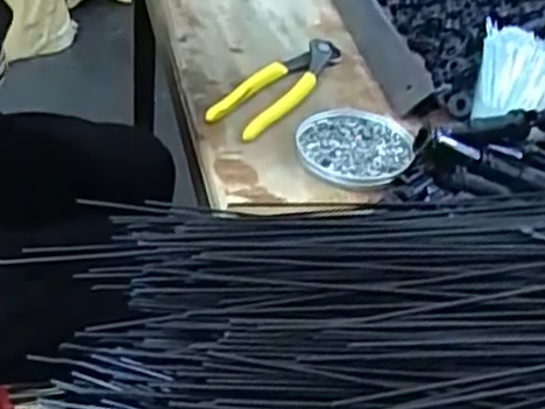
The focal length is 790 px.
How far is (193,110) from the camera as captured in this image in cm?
66.3

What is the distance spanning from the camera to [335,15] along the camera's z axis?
82.3 cm

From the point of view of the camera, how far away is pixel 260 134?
0.635 meters

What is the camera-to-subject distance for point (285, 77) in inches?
27.46

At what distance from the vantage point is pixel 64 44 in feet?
6.806

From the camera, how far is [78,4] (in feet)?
7.540

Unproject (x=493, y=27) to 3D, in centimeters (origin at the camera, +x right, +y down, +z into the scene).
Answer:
(18.8, -15.2, 72.0)

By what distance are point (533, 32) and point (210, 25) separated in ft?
0.949

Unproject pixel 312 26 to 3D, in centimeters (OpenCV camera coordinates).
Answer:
(3.7, -17.1, 78.3)

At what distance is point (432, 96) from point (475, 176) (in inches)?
4.38

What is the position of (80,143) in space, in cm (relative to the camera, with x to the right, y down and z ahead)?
(-22.1, -7.0, 90.2)

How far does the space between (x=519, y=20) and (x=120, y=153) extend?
0.439m

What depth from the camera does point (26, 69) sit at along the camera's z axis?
204.4 cm

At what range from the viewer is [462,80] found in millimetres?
696

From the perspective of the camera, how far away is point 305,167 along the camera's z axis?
23.95 inches
